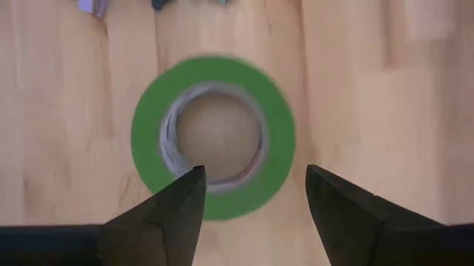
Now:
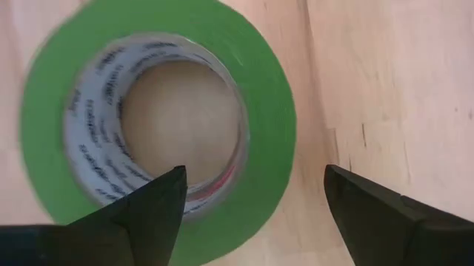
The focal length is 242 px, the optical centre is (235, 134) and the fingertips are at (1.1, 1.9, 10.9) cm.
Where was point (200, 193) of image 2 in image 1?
[231, 178]
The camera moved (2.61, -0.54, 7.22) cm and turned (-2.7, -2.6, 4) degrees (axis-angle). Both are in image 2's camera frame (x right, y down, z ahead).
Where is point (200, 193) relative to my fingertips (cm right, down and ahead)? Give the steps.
Match in image 1: (231, 178)
Lens distortion: small
With the camera's turn undone = (231, 178) rotated by (2.7, 2.6, -4) degrees = (245, 166)
Parallax in x = 245 - 200 = 45 px
Pixels from centre = 245 - 235 = 10 px
Depth = (focal length * move right - pixels from centre * move ahead) / parallax = (242 * 2.61 - 10 * 7.22) / 45 = (631.62 - 72.2) / 45 = 559.42 / 45 = 12.4 cm
Right of the camera = (x - centre x) * depth / focal length = (200 - 235) * 12.4 / 242 = -1.8 cm
Down from the camera = (y - centre y) * depth / focal length = (193 - 134) * 12.4 / 242 = 3.0 cm
From the fingertips = (right, down, depth) - fingertips = (-1.8, 3.0, 12.4) - (1.1, 1.9, 10.9) = (-2.9, 1.1, 1.5) cm
Between the fingers? maybe
